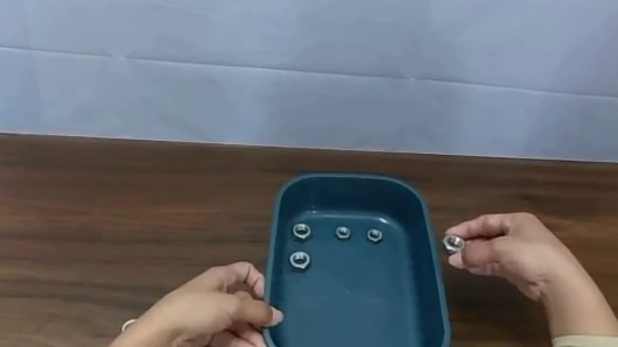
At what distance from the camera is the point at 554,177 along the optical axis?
0.79 m

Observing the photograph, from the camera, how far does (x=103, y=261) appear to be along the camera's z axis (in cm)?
64.1

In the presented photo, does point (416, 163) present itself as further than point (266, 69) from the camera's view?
Yes

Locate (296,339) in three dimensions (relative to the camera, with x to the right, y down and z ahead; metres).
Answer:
(-0.012, 0.173, 0.566)

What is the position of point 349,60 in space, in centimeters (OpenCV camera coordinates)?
(4.9, -15.1, 65.5)

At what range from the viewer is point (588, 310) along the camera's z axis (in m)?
0.44

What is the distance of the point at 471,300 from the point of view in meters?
0.61

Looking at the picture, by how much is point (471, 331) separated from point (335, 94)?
0.33 meters

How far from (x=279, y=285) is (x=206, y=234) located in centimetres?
11.8

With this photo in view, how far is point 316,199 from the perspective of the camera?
0.67 metres

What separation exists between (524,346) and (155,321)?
0.36 m

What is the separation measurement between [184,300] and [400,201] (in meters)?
0.29

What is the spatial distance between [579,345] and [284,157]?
459mm

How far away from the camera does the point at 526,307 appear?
0.60 metres

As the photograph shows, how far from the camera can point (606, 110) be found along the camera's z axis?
0.71 m

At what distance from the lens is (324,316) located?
59.0 cm

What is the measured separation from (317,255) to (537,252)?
0.822 ft

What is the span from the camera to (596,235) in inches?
26.55

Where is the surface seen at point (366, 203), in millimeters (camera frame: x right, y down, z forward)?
(69, 38, 671)
